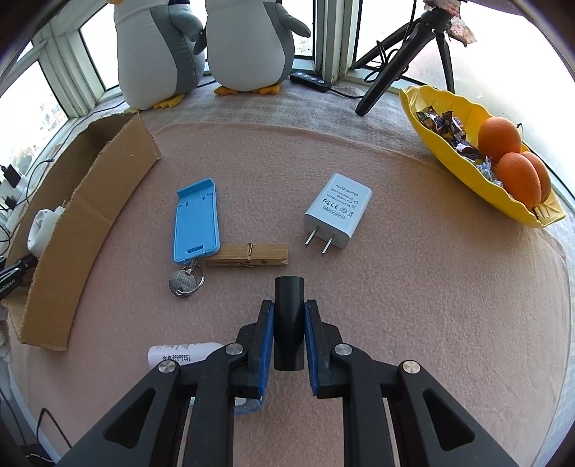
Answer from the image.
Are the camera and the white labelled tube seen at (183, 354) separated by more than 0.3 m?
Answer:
No.
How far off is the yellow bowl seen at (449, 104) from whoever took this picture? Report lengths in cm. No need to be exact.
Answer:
Approx. 20 cm.
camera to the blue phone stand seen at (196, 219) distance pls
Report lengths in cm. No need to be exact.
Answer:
Approx. 16 cm.
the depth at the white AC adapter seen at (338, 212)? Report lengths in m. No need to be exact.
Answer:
Approx. 0.15 m.
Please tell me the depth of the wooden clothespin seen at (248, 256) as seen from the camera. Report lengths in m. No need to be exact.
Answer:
Approx. 0.15 m.
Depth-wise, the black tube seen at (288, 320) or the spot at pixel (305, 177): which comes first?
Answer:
The black tube seen at (288, 320).
